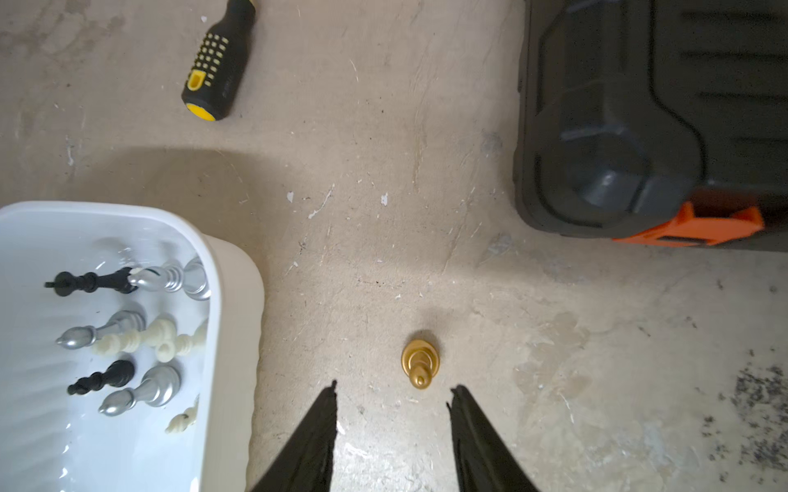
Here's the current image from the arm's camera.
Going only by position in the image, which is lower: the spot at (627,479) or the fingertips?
The spot at (627,479)
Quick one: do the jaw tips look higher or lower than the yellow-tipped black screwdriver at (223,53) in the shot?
Lower
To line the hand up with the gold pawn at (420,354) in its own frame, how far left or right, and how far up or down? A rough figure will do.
Right 0.02 metres / down 0.05 metres
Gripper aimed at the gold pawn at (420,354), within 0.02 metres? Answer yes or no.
No
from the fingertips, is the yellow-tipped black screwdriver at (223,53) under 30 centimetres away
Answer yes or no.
Yes
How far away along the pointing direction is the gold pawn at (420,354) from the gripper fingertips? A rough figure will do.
Around 0.07 metres
